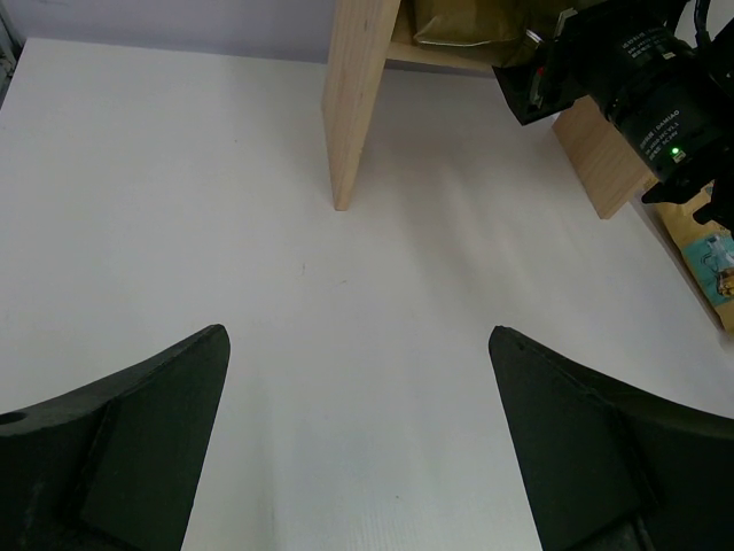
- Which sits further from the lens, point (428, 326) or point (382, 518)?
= point (428, 326)
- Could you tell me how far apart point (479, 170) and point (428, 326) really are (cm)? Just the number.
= 27.7
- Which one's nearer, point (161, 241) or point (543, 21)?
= point (543, 21)
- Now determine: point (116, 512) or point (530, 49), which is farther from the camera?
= point (530, 49)
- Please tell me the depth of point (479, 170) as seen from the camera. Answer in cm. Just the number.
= 63.8
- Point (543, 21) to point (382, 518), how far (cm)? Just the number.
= 42.4
